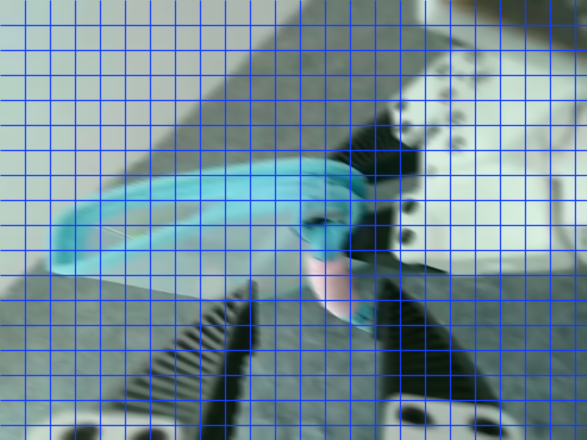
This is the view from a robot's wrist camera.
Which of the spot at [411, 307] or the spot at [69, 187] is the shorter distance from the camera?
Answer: the spot at [411, 307]
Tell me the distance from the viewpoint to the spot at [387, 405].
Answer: ~7.7 centimeters
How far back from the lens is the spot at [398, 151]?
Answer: ~16.7 centimeters
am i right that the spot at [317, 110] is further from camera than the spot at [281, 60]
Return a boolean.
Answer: false
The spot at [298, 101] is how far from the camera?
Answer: ~46.5 centimeters
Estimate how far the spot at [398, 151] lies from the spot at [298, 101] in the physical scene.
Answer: ~31.8 centimeters
